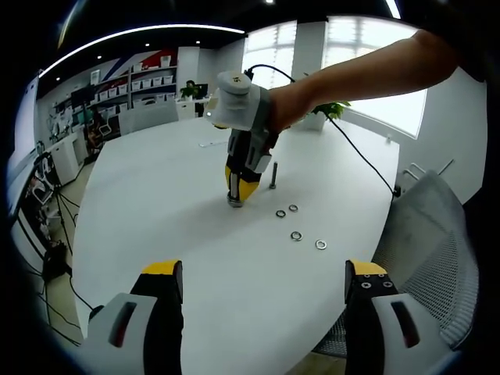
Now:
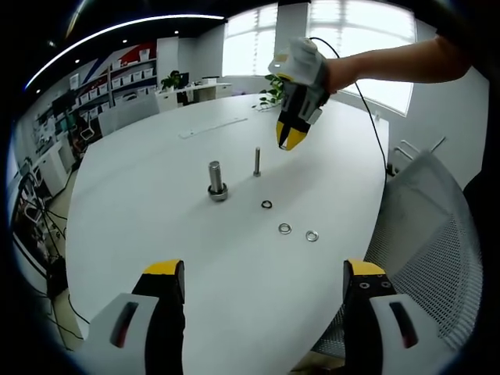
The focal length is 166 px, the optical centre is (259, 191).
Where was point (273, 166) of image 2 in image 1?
[288, 180]
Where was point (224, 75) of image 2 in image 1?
hidden
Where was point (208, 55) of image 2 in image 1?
[226, 68]
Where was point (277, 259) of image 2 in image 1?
[288, 263]
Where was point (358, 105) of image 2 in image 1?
[369, 127]
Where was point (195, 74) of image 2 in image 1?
[213, 86]
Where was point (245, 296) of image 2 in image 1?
[255, 294]
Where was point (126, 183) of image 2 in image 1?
[143, 181]
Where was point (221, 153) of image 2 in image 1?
hidden
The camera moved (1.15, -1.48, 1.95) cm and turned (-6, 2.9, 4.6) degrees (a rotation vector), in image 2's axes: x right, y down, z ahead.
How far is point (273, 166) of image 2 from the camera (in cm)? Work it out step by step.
In image 1: (288, 180)
Lens distortion: small
Without the rotation = (288, 180) rotated by (6, -2.9, -4.6) degrees = (278, 161)
Parallax in x = 278 − 273 = 5 px, too small to triangulate
Depth by eye ≈ 37.1 cm
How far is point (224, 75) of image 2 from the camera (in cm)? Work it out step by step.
In image 1: hidden, so can't triangulate
Depth by eye ≈ 336.9 cm
